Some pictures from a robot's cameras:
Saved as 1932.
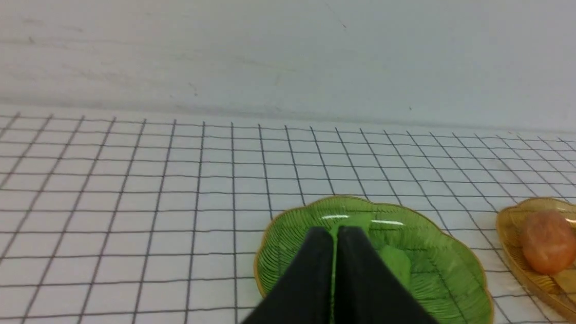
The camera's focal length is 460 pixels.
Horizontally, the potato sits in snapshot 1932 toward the right.
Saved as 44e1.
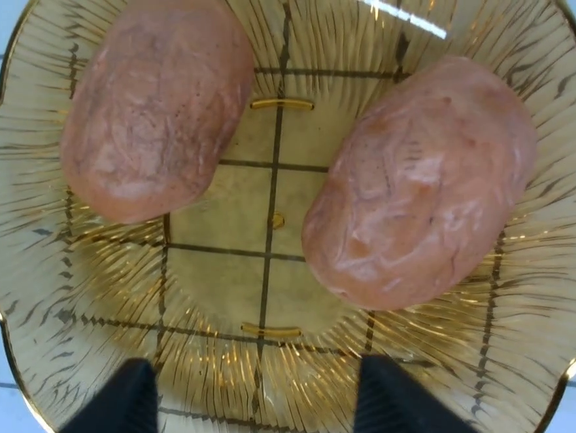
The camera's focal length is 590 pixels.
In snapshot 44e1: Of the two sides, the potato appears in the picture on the right.
